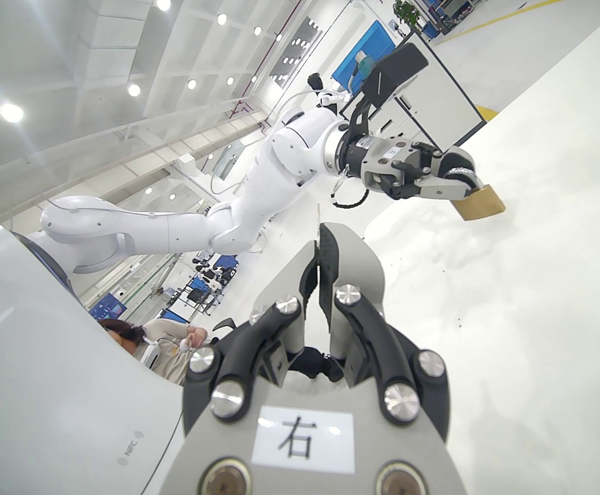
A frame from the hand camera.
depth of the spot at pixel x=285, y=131 343 millimetres
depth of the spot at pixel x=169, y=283 5077 millimetres
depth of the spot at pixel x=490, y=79 2099 millimetres
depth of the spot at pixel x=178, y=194 5612 millimetres
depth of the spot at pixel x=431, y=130 1750 millimetres
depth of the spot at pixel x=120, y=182 4281 millimetres
